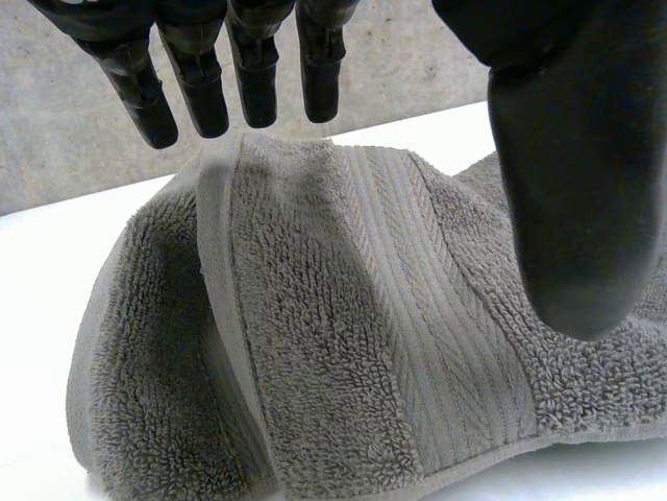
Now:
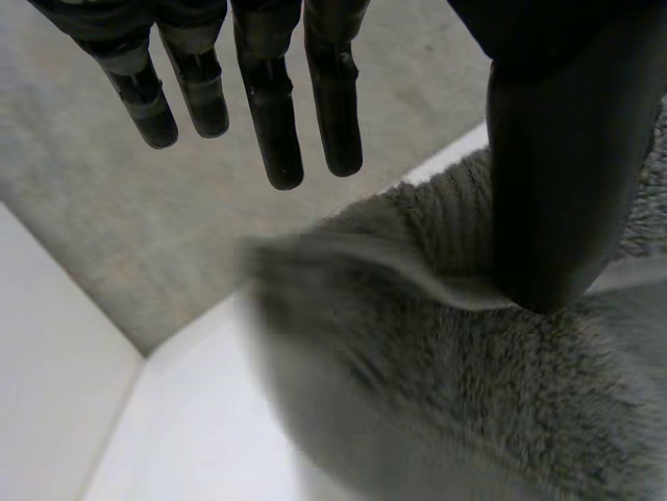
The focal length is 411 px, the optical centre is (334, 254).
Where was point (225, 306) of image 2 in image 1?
[83, 201]
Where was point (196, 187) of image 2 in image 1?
[87, 69]
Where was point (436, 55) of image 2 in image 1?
[372, 42]
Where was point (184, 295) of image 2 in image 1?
[41, 176]
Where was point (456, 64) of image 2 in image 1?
[388, 59]
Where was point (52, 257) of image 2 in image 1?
out of view
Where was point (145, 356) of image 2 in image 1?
out of view
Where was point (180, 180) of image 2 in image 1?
[71, 53]
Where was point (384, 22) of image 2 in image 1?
out of view
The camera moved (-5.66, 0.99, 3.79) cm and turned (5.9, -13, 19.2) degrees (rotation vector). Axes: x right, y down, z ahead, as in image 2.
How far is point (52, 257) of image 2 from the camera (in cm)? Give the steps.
Match in image 1: out of view, so can't triangulate
Estimated depth ≈ 60.0 cm
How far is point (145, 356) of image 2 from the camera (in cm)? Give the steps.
Match in image 1: out of view, so can't triangulate
Estimated depth ≈ 65.7 cm
